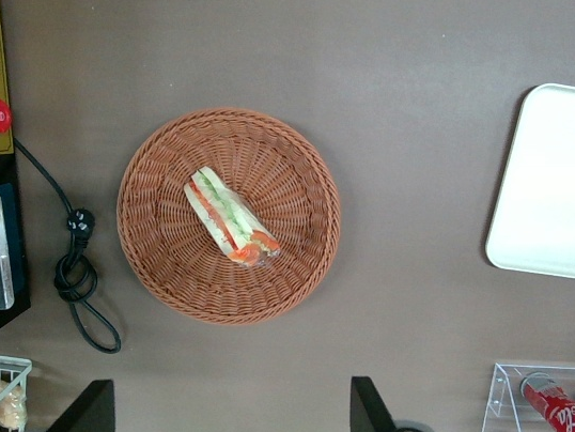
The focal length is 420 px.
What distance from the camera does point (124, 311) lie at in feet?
2.063

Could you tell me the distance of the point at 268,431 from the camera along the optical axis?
26.49 inches

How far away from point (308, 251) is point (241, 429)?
1.082 ft

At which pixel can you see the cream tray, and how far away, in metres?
(572,182), 0.582 metres

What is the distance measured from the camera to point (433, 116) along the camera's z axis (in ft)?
1.863

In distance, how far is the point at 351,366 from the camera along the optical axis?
2.127 ft

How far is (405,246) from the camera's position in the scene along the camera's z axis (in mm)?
607

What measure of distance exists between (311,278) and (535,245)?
338 millimetres

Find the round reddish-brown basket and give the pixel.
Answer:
(160, 247)

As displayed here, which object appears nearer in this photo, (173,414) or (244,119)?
(244,119)

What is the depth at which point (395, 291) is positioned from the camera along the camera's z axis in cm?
62.2

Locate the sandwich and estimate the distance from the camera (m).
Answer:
(228, 217), 0.495 m

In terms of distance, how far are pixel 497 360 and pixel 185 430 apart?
20.23 inches

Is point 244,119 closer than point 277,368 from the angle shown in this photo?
Yes

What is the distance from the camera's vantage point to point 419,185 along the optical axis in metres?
0.588

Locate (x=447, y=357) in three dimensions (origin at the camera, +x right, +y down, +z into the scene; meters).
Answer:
(0.251, 0.223, 0.645)

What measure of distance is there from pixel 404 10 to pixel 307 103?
0.568ft

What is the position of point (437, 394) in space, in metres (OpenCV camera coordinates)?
(0.241, 0.286, 0.658)

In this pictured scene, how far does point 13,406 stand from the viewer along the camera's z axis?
0.628 m

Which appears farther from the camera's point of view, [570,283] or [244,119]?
[570,283]
